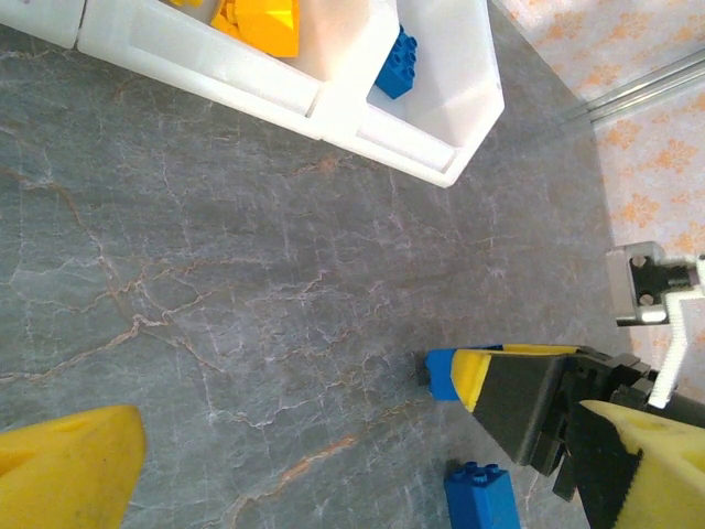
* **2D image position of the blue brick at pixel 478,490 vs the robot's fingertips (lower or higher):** lower
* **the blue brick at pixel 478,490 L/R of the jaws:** right
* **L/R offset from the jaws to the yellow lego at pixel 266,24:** 0.05 m left
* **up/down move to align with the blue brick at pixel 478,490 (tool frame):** 0.17 m down
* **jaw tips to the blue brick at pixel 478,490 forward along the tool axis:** 0.11 m
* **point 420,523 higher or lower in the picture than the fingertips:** lower
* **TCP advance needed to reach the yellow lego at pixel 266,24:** 0.18 m
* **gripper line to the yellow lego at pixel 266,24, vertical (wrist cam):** 0.09 m up
